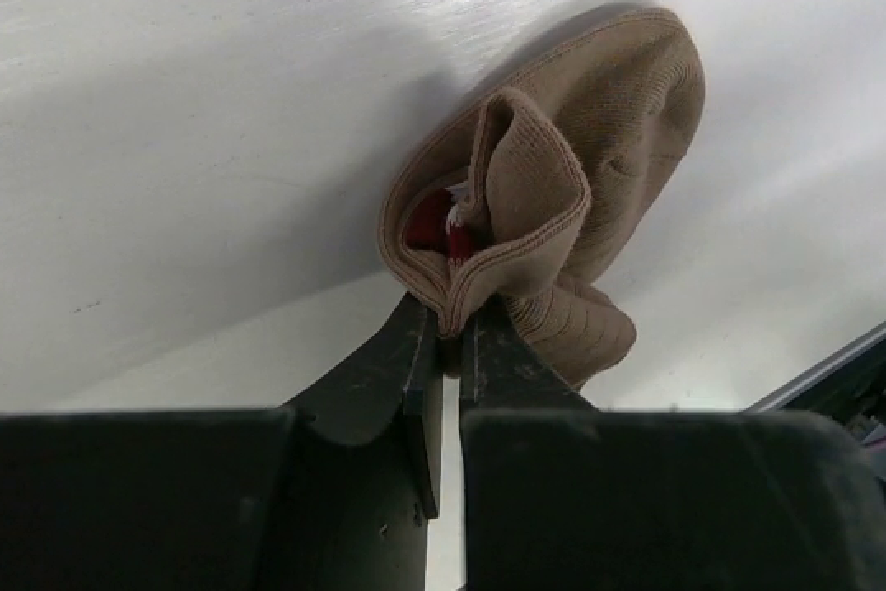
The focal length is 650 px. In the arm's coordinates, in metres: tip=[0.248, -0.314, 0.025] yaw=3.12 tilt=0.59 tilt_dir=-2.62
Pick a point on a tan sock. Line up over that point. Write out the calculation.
Tan sock: pixel (564, 153)
Where the gripper would land: (427, 256)
Error right in the image ≈ 0.016 m
Error up in the image ≈ 0.038 m
Image right, in the arm's axes = (cos(yaw), sin(yaw)) = (cos(3.12), sin(3.12)) = (-1.000, 0.022)
Image up, in the arm's axes = (-sin(yaw), cos(yaw)) = (-0.022, -1.000)
Move = error right · image right + error up · image up = 0.016 · (-1.000, 0.022) + 0.038 · (-0.022, -1.000) = (-0.017, -0.038) m
Goal = tip + move = (0.248, -0.314) + (-0.017, -0.038) = (0.231, -0.352) m
Length of the move = √((-0.017)² + (-0.038)²) = 0.042 m
Lined up to begin with (within 0.02 m)? 0.042 ≥ 0.02, so no
